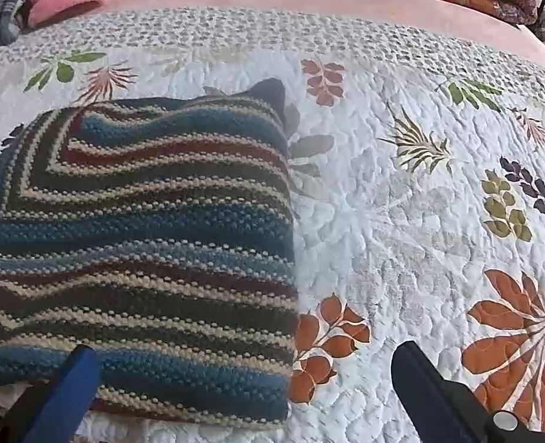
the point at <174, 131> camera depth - 10.4 inches.
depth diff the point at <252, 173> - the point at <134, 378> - 2.2 inches.
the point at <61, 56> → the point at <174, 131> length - 14.9 inches.
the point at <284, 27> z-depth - 20.5 inches.
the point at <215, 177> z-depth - 9.2 inches.
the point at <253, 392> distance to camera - 7.2 inches.
